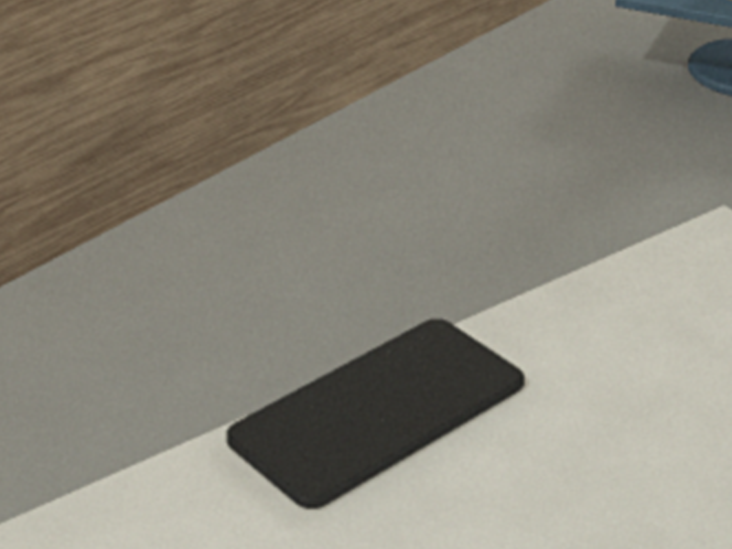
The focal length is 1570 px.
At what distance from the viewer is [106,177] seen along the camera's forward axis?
1211 millimetres

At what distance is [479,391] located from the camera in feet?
2.824

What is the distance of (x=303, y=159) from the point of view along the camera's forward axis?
1.081 meters

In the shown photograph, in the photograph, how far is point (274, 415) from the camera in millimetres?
845

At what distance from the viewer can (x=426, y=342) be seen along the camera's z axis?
0.897 metres

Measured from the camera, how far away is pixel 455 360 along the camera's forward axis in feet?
2.898

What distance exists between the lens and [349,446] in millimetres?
824

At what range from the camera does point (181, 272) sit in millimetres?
971

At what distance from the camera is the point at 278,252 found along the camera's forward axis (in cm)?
98.8
